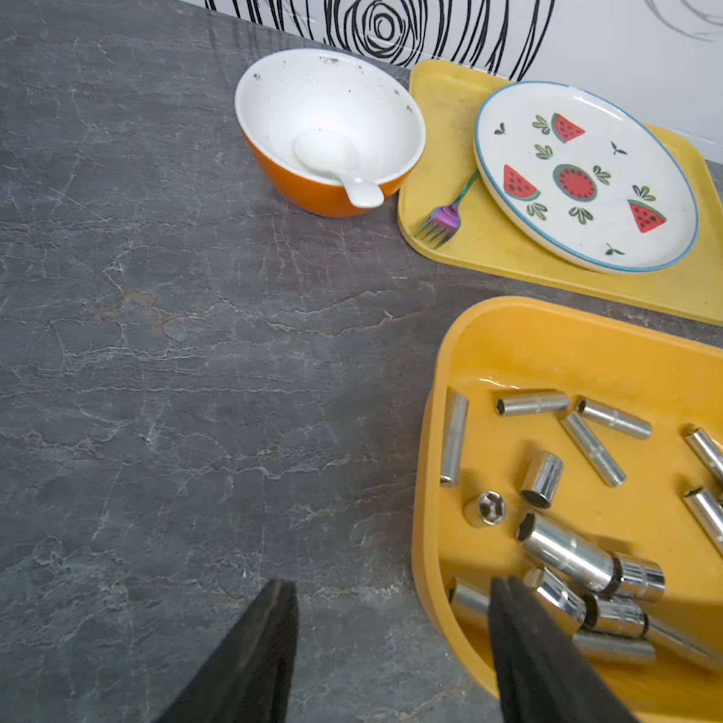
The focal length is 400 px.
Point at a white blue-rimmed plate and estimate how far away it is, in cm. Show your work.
Position in the image: (586, 182)
Opposite edges: (481, 110), (690, 249)
Apparent size = sqrt((690 - 481)**2 + (249 - 110)**2) = 251 px
Actual size ~ 20.3 cm
Distance = focal length * actual size / apparent size = 400 * 20.3 / 251 = 32.4 cm
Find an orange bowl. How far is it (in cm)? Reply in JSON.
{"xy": [301, 91], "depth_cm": 28.0}
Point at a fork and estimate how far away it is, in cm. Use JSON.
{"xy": [441, 224], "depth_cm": 30.1}
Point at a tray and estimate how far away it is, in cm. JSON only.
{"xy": [703, 290], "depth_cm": 33.9}
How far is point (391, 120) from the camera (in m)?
0.28
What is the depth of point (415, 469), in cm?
22.7
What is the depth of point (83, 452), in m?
0.20
